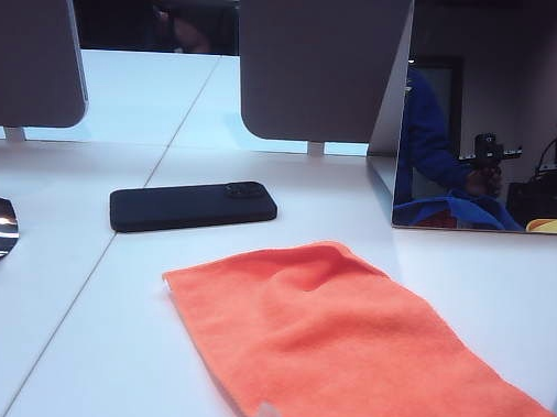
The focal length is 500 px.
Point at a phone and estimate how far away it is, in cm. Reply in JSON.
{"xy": [237, 202], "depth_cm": 51.5}
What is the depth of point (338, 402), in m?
0.279
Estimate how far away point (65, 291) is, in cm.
38.4
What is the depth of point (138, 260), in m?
0.426
